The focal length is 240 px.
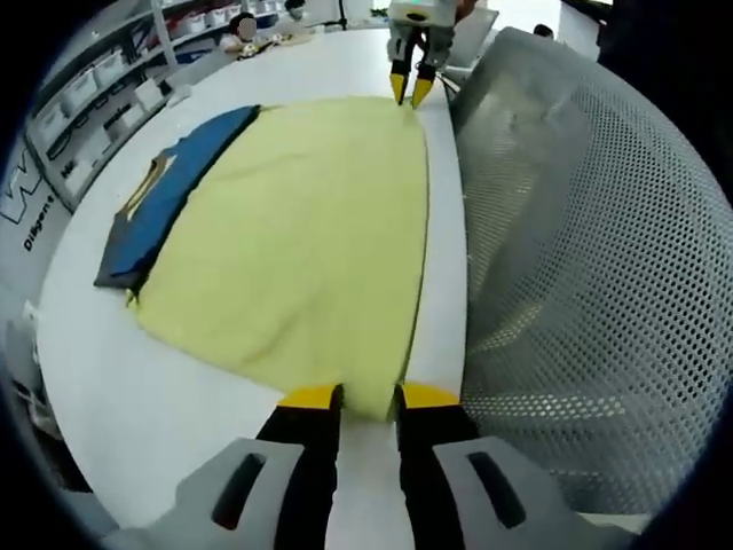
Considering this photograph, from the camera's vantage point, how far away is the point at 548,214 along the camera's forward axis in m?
0.120

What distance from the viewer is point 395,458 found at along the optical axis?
0.340 ft

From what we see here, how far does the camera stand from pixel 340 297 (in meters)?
0.148

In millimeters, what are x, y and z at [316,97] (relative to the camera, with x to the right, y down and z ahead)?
(-86, -277, 301)

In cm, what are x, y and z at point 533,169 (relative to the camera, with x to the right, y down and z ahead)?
(12.0, -7.9, 13.9)

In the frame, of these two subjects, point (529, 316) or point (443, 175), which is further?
point (443, 175)

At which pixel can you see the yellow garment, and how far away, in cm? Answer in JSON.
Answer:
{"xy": [307, 241], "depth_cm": 16.8}

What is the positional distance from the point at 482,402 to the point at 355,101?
0.370m

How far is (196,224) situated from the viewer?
7.31 inches

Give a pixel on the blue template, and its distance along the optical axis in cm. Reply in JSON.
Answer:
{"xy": [172, 189], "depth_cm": 21.2}

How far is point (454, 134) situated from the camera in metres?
0.258

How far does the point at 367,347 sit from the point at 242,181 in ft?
0.658

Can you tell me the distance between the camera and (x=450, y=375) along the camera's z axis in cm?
12.6

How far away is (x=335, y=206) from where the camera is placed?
7.18 inches

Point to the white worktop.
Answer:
(138,401)

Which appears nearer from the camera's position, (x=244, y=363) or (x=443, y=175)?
(x=244, y=363)

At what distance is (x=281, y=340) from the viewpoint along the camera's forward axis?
136mm

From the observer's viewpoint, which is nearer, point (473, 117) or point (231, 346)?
point (231, 346)

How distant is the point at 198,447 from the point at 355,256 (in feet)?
0.578

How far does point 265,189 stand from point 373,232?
0.114m
